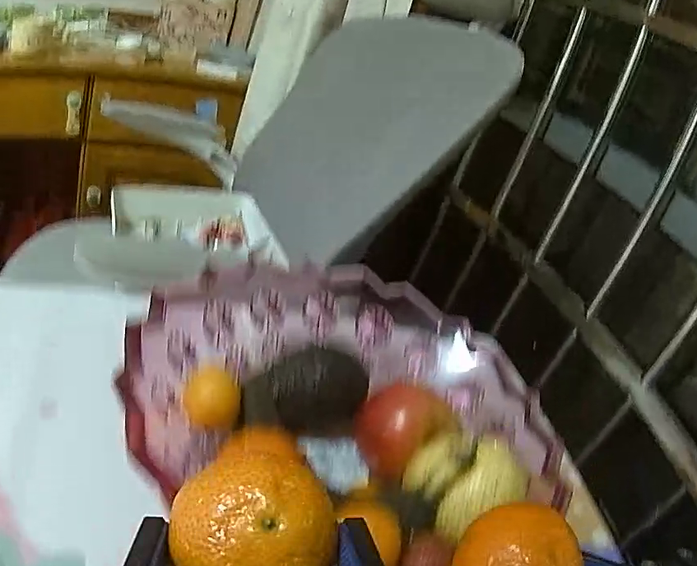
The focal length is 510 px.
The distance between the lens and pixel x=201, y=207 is 33.9 in.
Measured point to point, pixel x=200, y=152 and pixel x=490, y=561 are 35.2 in apart.
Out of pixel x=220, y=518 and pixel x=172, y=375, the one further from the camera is pixel x=172, y=375.
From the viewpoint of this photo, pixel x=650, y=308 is 19.8 in away.
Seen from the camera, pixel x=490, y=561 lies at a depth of 5.0 in.
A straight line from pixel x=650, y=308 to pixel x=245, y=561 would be 21.8 in long.
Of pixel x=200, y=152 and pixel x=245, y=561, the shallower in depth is pixel x=245, y=561.
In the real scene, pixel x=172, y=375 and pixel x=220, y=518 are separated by 7.4 in, point to point.
